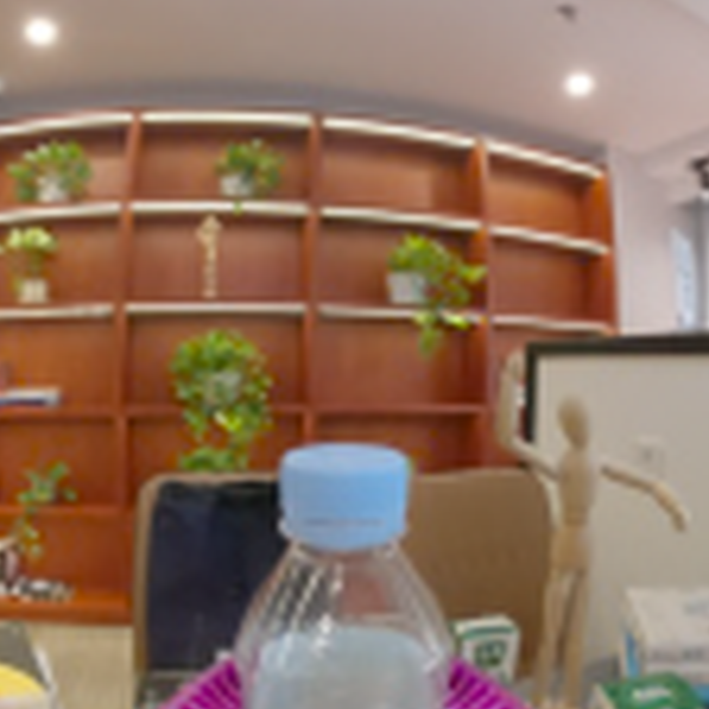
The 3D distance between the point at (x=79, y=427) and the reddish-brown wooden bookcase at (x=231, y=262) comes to 3.2 feet.
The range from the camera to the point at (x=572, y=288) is 9.1 feet.
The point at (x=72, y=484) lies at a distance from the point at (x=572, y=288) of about 8.7 feet.
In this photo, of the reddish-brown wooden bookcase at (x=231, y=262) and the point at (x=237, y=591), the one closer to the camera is the point at (x=237, y=591).
